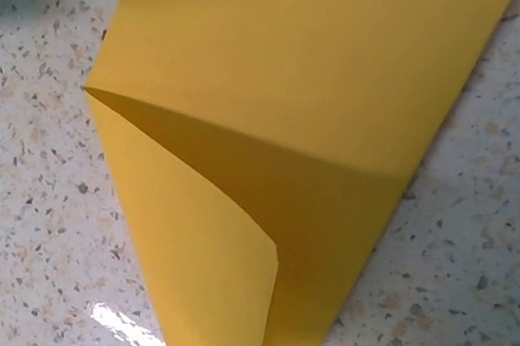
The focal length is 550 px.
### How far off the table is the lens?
14.3 cm

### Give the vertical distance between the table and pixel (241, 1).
0.0 cm

